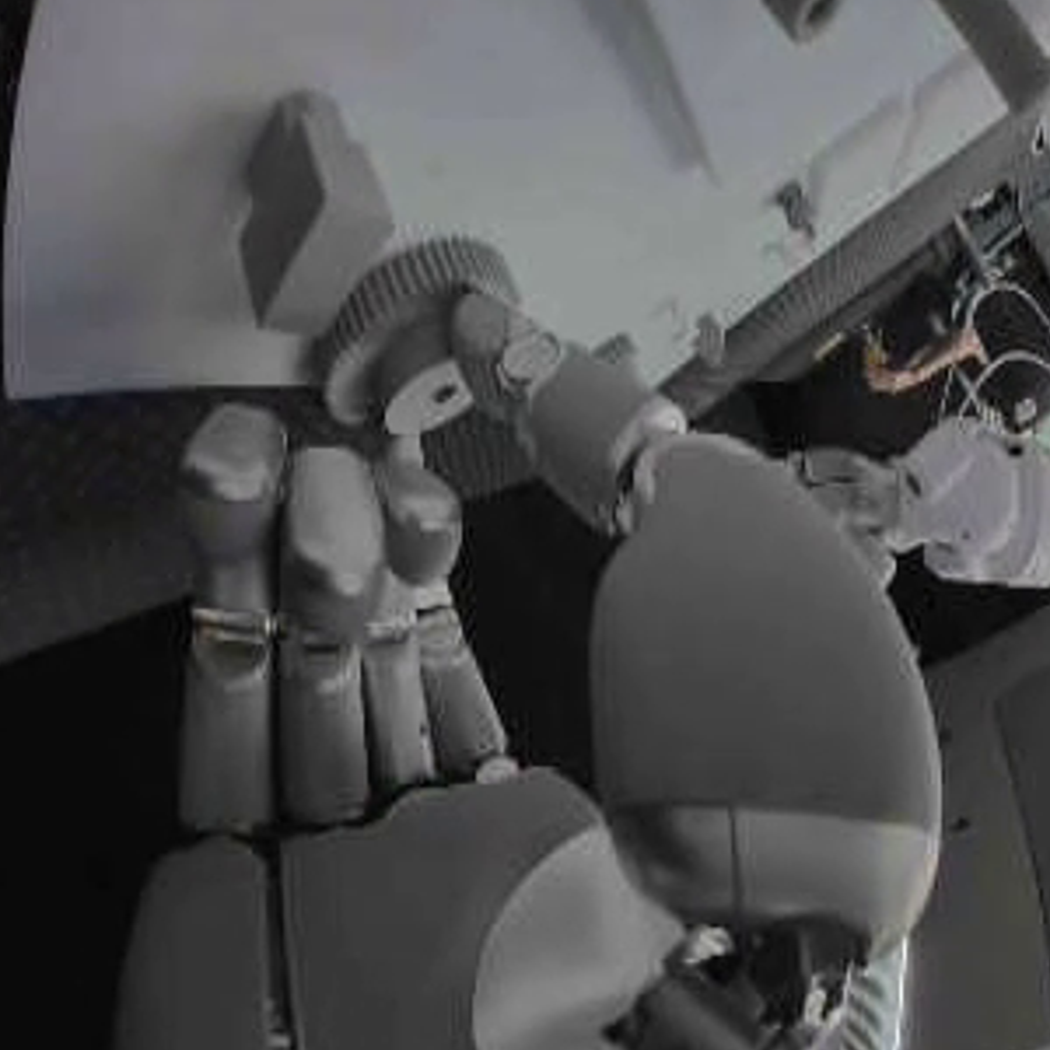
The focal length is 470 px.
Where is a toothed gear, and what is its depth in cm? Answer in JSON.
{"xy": [418, 285], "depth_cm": 10.3}
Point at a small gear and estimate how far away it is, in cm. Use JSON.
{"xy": [383, 355], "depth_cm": 11.6}
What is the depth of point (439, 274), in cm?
10.5
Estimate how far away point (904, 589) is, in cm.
203.7
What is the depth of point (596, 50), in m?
0.078
